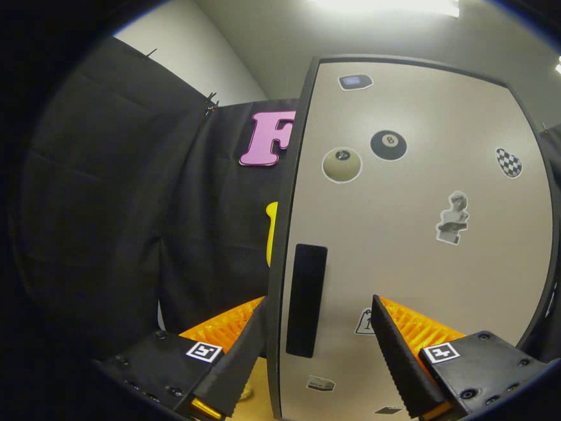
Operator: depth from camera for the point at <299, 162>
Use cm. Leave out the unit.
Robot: 20.7
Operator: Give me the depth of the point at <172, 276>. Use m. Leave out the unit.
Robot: 0.802
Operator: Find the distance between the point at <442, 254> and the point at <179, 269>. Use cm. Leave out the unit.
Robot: 93.1
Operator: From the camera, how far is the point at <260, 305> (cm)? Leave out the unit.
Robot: 13.0
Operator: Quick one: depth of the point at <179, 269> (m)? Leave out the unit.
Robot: 0.800
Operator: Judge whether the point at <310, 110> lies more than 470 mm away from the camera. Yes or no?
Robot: no
